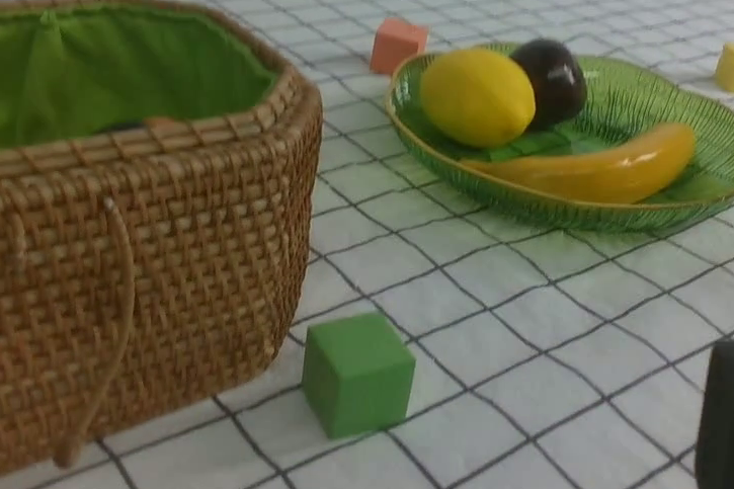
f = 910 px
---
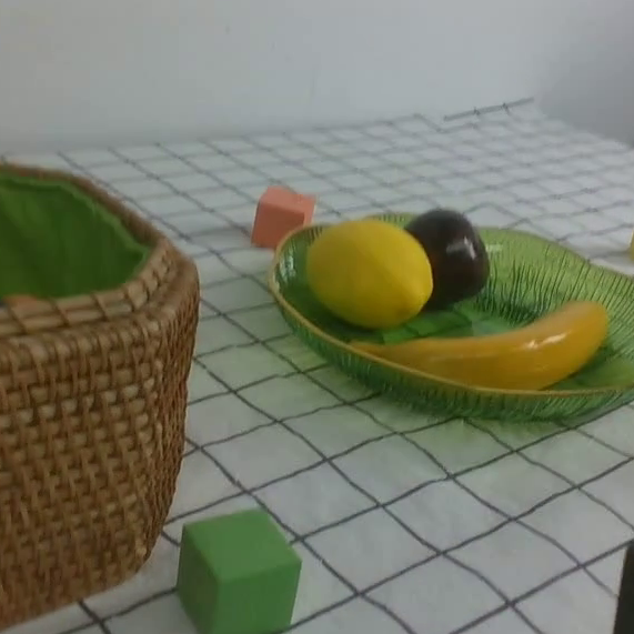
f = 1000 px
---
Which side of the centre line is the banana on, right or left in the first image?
right
